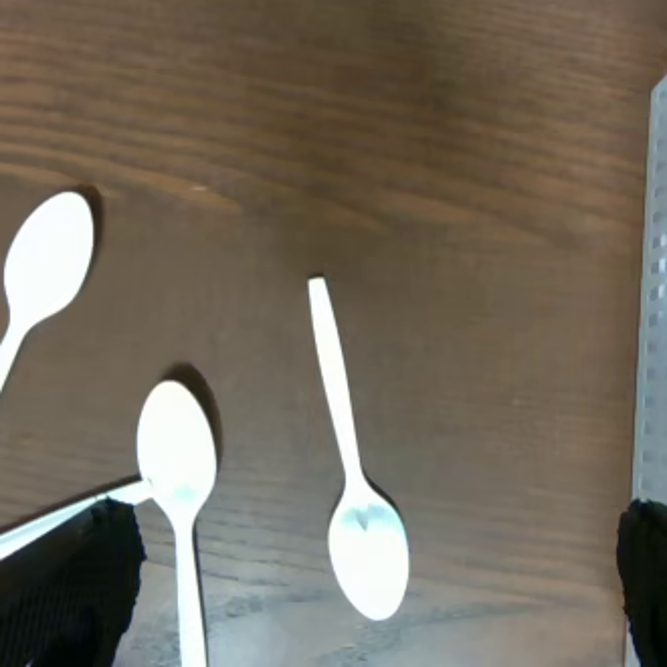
what side of the white plastic spoon seen at (176,445) is the gripper on, horizontally speaking, in this image?

Right.

Would the fingertips overshoot the level of the white plastic spoon seen at (176,445) were the gripper moved 400 millimeters forward along its axis? True or false?

True.

